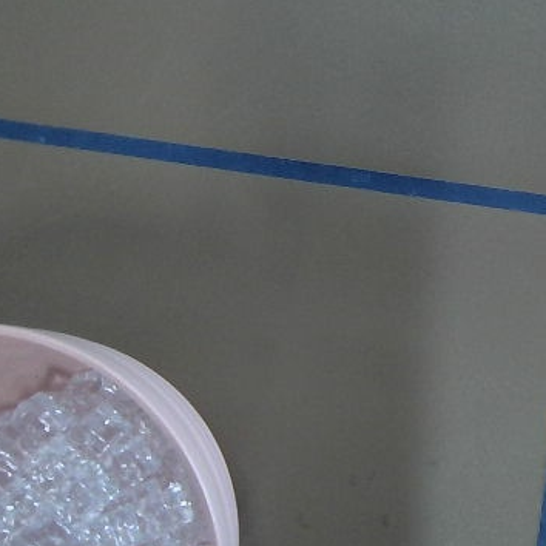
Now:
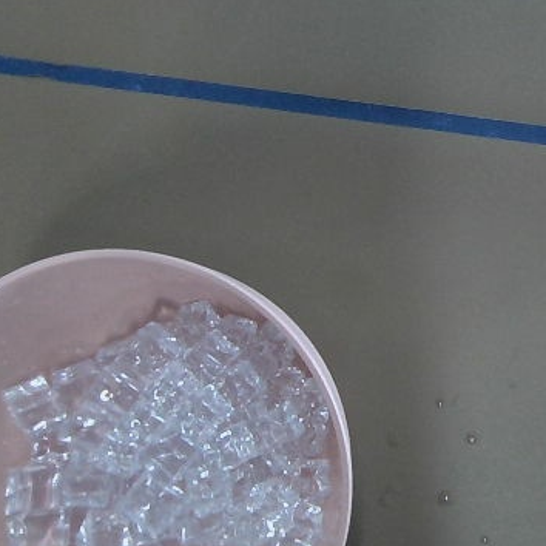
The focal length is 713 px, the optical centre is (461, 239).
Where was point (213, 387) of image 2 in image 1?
[98, 466]
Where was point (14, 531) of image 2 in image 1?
out of view
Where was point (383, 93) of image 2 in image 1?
[298, 148]
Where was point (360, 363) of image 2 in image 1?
[269, 436]
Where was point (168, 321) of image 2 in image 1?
[59, 391]
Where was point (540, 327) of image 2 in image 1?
[463, 400]
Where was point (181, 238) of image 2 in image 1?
[82, 299]
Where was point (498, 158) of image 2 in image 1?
[420, 218]
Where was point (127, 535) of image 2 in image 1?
out of view
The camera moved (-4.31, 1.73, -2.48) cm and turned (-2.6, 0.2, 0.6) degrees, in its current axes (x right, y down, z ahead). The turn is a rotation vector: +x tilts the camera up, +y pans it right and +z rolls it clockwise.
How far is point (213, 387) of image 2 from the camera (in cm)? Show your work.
Match in image 1: (98, 466)
Lens distortion: small
Corrected for the turn = (98, 466) rotated by (2.6, -0.2, -0.6) degrees = (102, 435)
Parallax in x = 102 − 213 = -111 px
Pixels from centre = 102 − 461 = -359 px
Depth = (focal length × move right − pixels from centre × move ahead) / parallax = (713 × (-4.31) − (-359) × (-2.48)) / (-111) = (-3073.03 − 890.32) / (-111) = -3963.35 / (-111) = 35.7 cm
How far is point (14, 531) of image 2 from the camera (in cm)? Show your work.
Match in image 1: out of view, so can't triangulate
Estimated depth ≈ 35.3 cm
